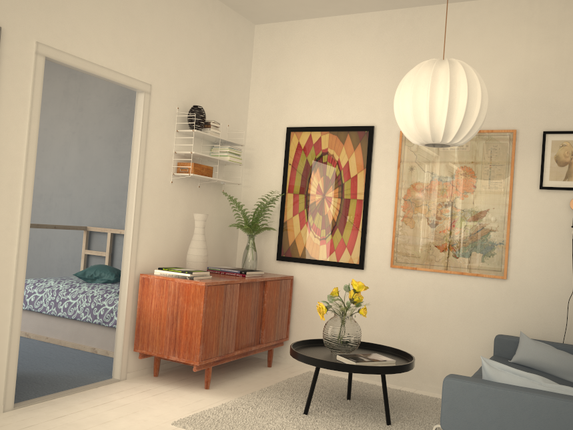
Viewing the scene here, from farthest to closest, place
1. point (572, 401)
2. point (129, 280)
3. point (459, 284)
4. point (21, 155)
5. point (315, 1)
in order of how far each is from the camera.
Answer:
point (315, 1) → point (459, 284) → point (129, 280) → point (21, 155) → point (572, 401)

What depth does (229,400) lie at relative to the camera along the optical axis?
3.76m

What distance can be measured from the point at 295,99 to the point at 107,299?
227 cm

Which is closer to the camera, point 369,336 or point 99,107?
point 369,336

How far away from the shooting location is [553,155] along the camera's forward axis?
4065 mm

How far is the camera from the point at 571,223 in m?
4.00

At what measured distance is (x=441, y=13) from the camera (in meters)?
4.49

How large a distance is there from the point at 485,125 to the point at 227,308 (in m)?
2.26

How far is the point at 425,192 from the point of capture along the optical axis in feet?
14.6

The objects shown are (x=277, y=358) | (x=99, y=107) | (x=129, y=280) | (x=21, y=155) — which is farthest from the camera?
(x=99, y=107)

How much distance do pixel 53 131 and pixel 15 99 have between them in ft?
11.2

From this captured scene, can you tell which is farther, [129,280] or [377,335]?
[377,335]

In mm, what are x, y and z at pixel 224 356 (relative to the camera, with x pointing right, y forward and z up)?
(-424, 4040, -968)

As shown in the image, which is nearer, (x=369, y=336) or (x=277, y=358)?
(x=369, y=336)

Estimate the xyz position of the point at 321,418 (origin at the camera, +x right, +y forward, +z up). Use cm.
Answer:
(21, 350, -120)

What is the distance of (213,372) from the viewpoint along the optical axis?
4.43 metres

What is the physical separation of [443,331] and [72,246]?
3.86 m

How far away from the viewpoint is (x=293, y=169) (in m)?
4.97

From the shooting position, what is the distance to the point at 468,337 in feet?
14.0

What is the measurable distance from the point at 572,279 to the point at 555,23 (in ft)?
5.77

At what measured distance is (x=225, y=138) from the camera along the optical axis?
4.94 metres

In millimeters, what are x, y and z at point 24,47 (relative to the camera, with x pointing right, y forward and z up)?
(-1419, 3174, 908)

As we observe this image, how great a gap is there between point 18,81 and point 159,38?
4.06 ft
